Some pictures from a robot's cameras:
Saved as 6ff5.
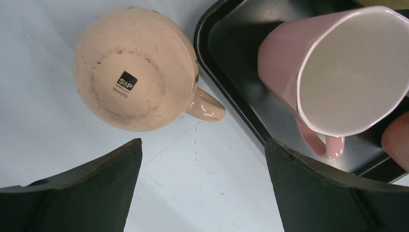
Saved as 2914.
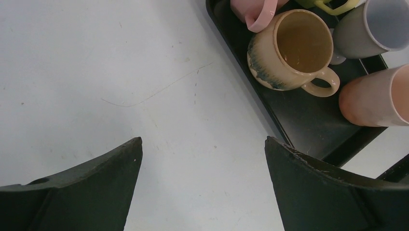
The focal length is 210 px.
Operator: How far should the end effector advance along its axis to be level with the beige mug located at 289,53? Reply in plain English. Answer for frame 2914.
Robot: It's 7.7 in.
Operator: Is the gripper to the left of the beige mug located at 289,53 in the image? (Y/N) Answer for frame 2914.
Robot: Y
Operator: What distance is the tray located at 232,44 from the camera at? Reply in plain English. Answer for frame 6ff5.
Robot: It's 8.9 in away.
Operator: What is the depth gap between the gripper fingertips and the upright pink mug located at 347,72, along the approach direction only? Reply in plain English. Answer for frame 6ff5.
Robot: 2.2 in ahead.
